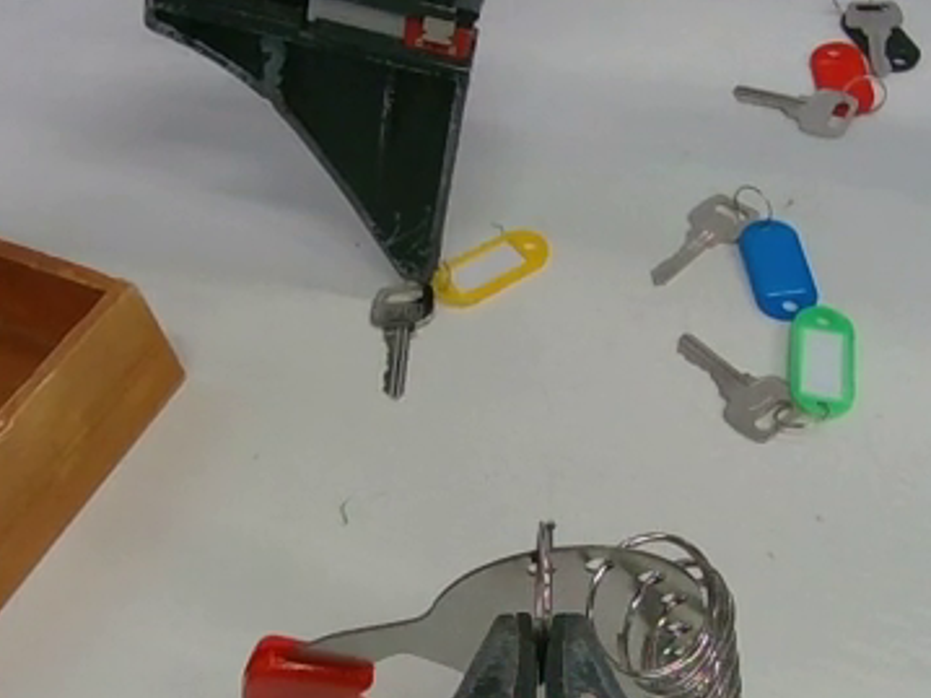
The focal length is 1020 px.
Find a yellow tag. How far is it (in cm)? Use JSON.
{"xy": [470, 278], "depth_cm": 38.4}
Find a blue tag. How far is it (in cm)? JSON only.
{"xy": [776, 260], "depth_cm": 36.9}
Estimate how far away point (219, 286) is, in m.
0.39
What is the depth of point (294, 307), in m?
0.38
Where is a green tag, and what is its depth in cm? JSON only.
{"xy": [820, 336], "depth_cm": 35.0}
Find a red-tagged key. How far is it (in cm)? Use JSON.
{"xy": [838, 63], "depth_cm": 43.0}
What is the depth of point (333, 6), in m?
0.30
